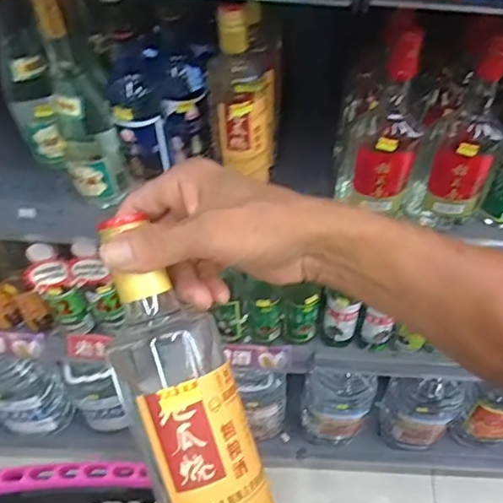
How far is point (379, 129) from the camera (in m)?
0.610
